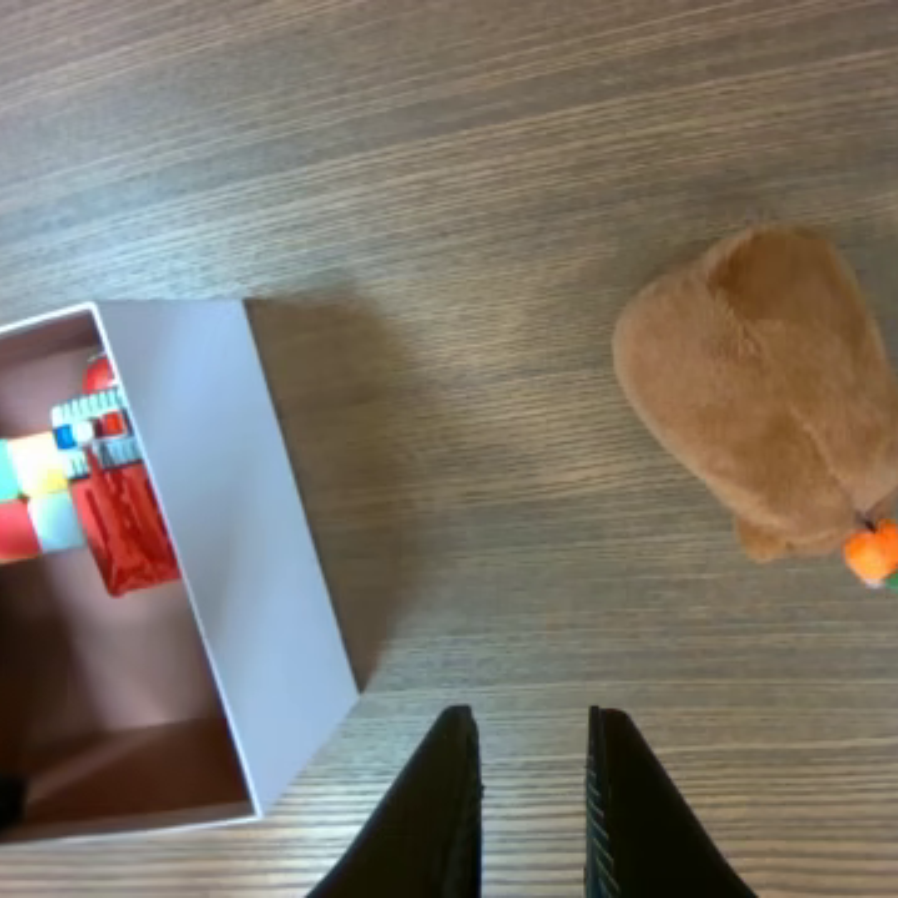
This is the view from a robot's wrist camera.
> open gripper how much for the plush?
Approx. 2.6in.
